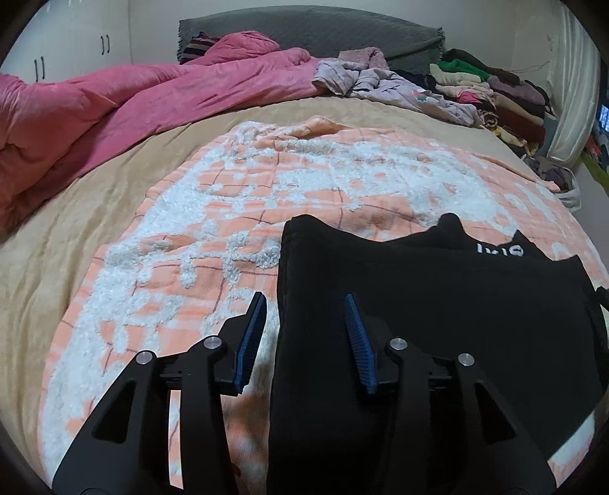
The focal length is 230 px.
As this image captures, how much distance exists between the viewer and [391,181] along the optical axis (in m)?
0.283

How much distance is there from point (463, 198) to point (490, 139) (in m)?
0.649

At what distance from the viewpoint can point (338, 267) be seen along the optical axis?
0.146 m

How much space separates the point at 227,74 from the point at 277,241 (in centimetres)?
66.5

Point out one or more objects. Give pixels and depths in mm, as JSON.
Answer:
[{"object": "blanket", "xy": [228, 229], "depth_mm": 196}, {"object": "black garment", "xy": [438, 324], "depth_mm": 125}]

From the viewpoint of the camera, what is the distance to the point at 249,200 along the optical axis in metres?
0.244

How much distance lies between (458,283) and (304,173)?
0.693 feet

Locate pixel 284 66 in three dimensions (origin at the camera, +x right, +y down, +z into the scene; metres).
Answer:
(-0.071, -0.637, 0.669)

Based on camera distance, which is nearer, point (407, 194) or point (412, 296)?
point (412, 296)

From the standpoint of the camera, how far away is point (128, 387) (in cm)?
4.8

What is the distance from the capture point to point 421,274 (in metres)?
0.151

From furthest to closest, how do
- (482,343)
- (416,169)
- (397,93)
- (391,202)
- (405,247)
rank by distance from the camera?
(397,93) > (416,169) > (391,202) > (405,247) > (482,343)

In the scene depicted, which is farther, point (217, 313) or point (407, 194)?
point (407, 194)

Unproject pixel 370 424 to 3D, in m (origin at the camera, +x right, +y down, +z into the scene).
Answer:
(0.030, 0.083, 0.080)

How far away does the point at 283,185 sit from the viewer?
0.858 ft

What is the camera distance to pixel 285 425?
0.269ft

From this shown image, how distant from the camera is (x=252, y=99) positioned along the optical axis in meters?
0.560

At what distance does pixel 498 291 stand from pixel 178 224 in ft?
0.977
